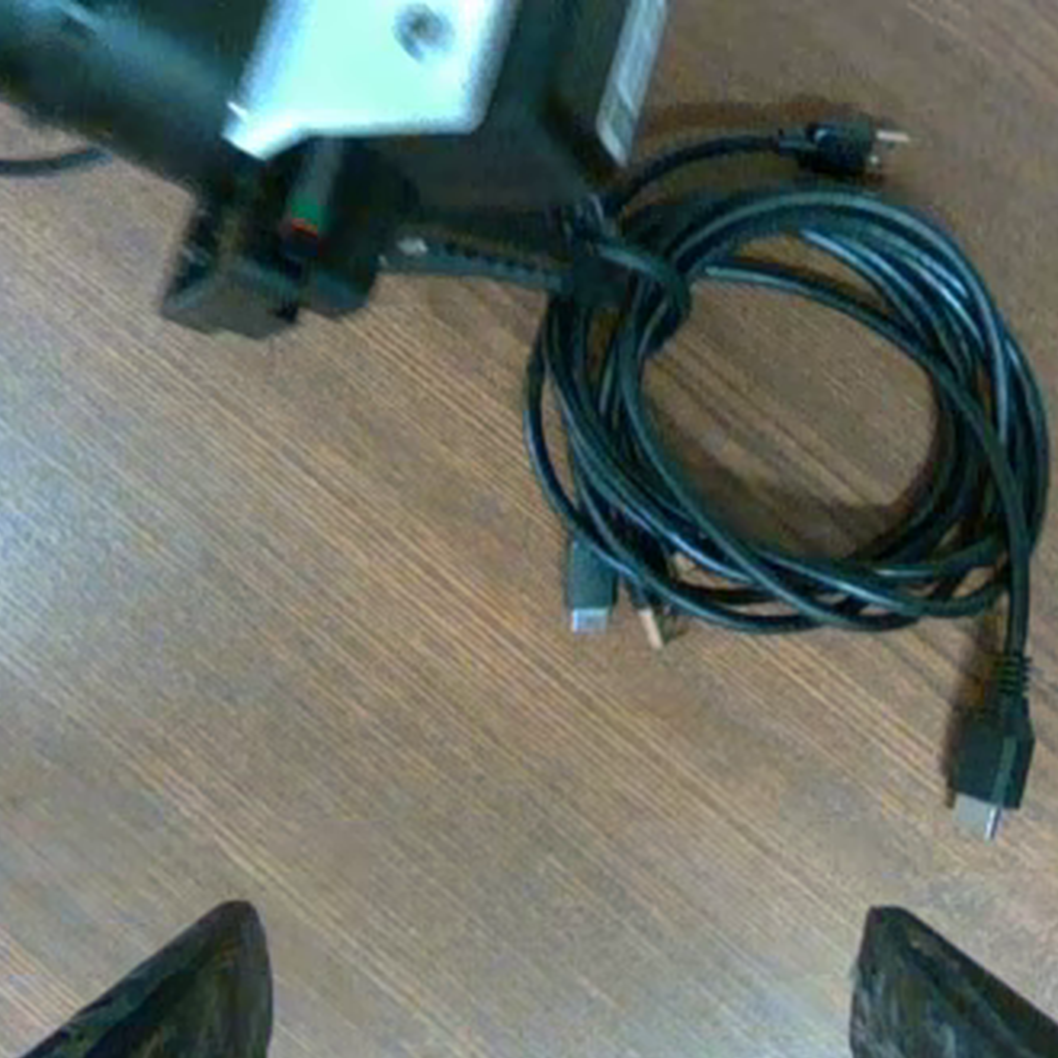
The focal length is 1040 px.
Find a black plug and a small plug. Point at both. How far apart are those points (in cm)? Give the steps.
Black plug: pixel (841, 149), depth: about 31.9 cm
Small plug: pixel (998, 738), depth: about 29.8 cm
Difference across the image: about 18.2 cm
Depth difference = 31.9 - 29.8 = 2.1 cm
Total distance = sqrt(difference across the image^2 + depth difference^2) = sqrt(18.2^2 + 2.1^2) = 18.3 cm
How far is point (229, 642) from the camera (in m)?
0.318
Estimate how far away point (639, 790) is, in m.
0.310
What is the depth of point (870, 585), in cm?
29.7
